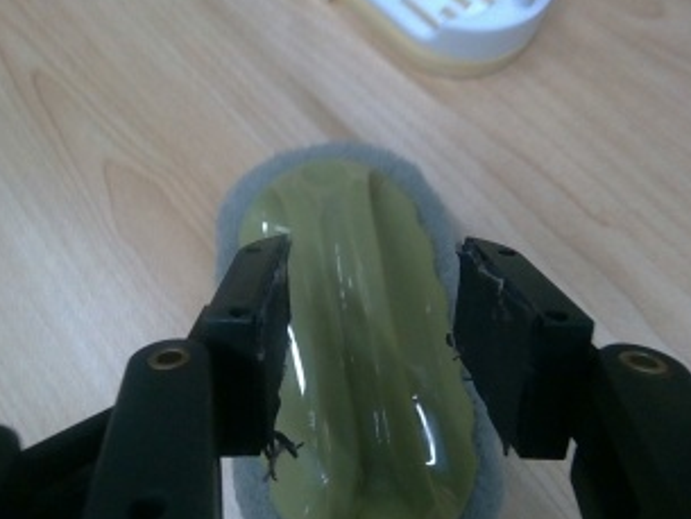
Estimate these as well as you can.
Which object lies further away from the lens, pixel 440,53 or the scrubber at 363,359?
1. pixel 440,53
2. the scrubber at 363,359
1
Which object lies further away from the lens, pixel 75,62 or pixel 161,332?
1. pixel 161,332
2. pixel 75,62
2
Which object lies further away from the lens, pixel 177,94 or pixel 424,434?
1. pixel 424,434
2. pixel 177,94
2
What distance separates pixel 166,171 from the camera?
1. 120 mm
2. 191 mm
2
depth of pixel 23,205
1. 186 mm
2. 108 mm
1
The scrubber at 363,359 to pixel 23,205, how far?
1. 34 mm
2. 71 mm
3. 150 mm
4. 317 mm
3
